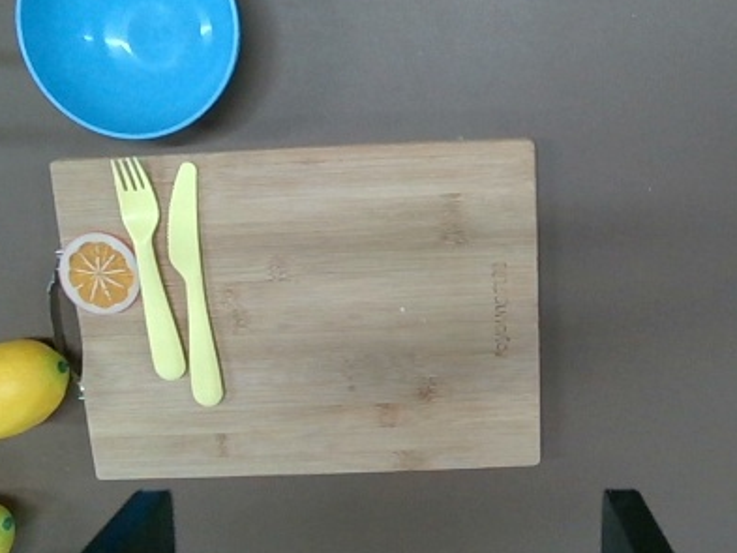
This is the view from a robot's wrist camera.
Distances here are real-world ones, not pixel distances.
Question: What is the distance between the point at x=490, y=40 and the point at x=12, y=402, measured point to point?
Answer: roughly 40.2 cm

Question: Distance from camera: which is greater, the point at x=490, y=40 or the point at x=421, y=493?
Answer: The point at x=421, y=493 is farther.

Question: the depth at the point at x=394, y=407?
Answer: About 53.0 cm from the camera.

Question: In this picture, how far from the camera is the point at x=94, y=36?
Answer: About 47.7 cm.

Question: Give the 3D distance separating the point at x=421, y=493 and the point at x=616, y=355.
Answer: 18.0 cm

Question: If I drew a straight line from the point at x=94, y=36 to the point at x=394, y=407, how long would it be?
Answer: 32.2 cm

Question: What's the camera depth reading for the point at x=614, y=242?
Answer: Roughly 49.9 cm.

